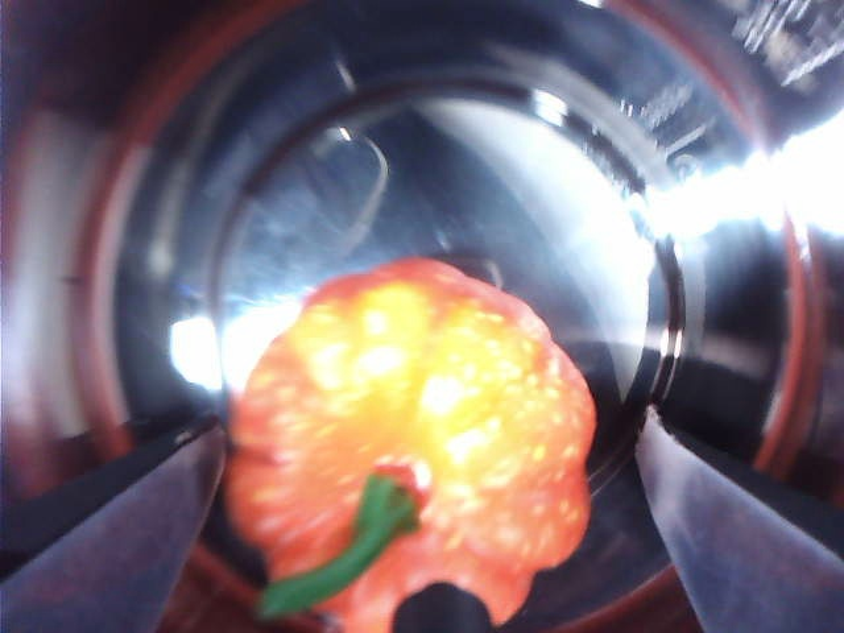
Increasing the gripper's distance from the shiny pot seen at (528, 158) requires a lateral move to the left.
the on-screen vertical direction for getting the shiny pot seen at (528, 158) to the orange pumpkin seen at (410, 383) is down
